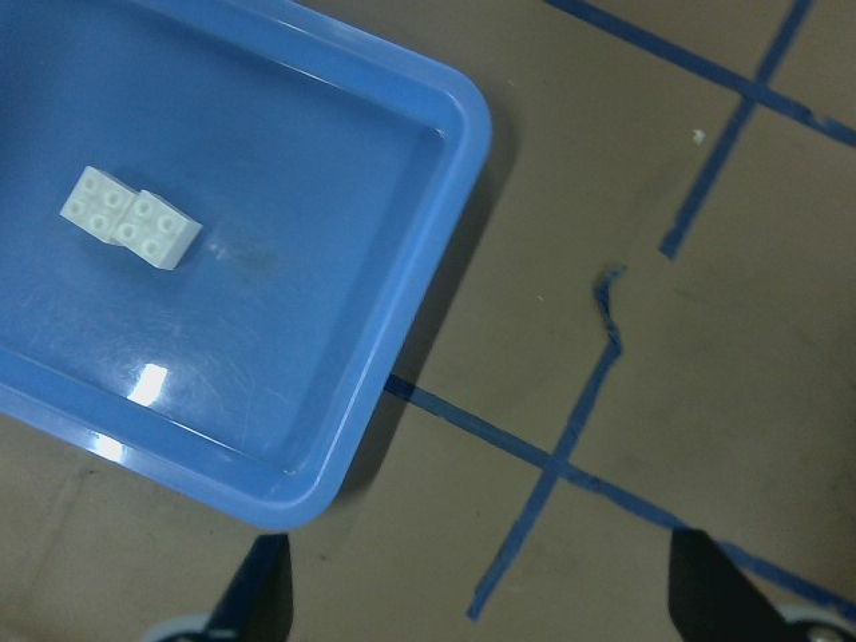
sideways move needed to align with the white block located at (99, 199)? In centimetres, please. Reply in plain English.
Centering the tool tip on the white block located at (99, 199) calls for a sideways translation of 19.7 centimeters left.
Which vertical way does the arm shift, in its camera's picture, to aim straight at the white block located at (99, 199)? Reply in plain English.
Seen from the hand camera, aiming at the white block located at (99, 199) calls for a shift up.
